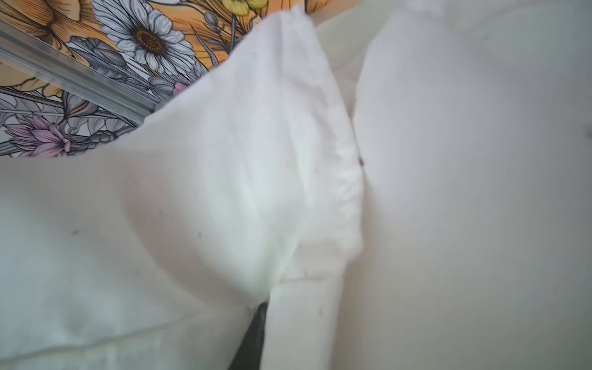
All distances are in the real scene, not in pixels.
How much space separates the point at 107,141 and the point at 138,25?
0.815ft

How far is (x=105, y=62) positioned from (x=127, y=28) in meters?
0.118

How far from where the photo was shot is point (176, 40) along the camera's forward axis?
0.275 metres

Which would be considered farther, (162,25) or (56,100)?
(56,100)

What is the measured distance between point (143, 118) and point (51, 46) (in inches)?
5.83

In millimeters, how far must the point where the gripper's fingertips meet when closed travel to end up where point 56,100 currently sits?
522

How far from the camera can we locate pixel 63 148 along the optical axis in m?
0.366

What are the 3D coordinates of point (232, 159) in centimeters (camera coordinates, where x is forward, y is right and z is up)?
(9.8, -2.7, 1.6)

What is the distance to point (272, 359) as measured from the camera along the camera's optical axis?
65 mm

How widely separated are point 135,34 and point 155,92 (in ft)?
0.463

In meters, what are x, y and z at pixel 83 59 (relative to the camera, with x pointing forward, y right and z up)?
(0.348, -0.345, 0.214)

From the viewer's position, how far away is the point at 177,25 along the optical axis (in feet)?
0.829

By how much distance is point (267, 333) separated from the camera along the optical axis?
0.233ft

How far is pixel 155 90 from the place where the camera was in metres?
0.400

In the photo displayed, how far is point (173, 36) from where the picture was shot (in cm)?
26.9

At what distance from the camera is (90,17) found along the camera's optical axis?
0.264 meters

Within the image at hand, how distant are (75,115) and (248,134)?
0.480 meters

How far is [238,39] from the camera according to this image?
25.6cm

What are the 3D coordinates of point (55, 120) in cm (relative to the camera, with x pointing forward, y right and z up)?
(35.9, -40.5, 12.4)

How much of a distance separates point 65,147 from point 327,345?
1.727 feet

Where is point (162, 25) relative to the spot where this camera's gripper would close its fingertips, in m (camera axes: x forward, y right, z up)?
(0.162, -0.157, 0.248)
